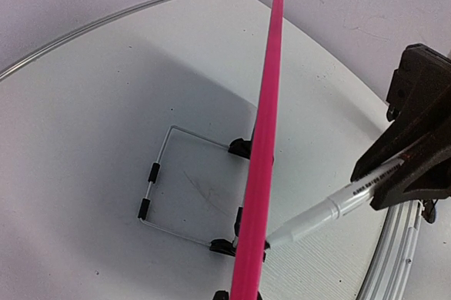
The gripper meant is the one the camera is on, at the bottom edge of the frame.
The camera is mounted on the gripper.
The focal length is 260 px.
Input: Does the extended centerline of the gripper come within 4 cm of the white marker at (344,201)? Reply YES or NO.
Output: NO
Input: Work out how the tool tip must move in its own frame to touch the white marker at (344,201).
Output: 3.9 cm to the right / 3.5 cm up / 1.6 cm forward
